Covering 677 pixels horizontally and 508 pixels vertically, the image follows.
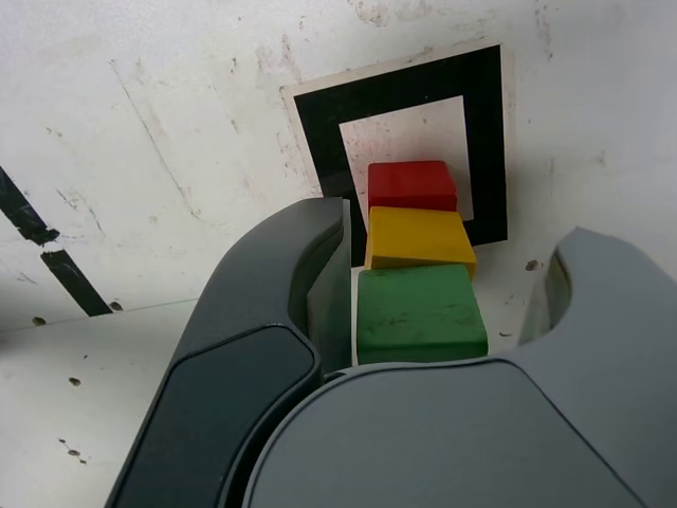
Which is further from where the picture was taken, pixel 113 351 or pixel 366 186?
pixel 113 351

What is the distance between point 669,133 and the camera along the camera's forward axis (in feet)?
0.661

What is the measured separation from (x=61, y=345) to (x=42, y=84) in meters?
0.201

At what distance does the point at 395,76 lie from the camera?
0.633 ft

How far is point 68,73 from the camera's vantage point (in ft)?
0.652

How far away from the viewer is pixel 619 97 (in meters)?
0.193

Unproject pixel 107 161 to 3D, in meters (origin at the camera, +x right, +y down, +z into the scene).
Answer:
(-0.125, -0.051, 0.225)

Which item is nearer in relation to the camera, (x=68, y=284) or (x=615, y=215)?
(x=615, y=215)

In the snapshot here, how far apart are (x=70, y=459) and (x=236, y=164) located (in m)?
0.382

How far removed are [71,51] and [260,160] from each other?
100 mm

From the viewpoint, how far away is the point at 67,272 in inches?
10.69

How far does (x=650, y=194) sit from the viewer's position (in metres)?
0.220

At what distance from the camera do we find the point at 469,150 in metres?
0.212

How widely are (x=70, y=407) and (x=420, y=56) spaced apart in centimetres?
39.3

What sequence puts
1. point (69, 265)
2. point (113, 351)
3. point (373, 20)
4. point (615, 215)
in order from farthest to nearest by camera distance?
point (113, 351), point (69, 265), point (615, 215), point (373, 20)

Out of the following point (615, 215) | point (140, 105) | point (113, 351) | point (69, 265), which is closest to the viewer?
point (140, 105)

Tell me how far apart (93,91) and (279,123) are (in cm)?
9.3

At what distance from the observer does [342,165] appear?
220mm

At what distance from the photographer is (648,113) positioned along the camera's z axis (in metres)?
0.197

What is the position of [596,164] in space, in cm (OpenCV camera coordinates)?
(13.5, -4.7, 21.2)

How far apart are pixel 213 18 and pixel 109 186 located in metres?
0.112

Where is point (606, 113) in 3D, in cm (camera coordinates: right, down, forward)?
(13.1, -6.8, 19.8)

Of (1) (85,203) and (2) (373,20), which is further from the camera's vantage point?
(1) (85,203)
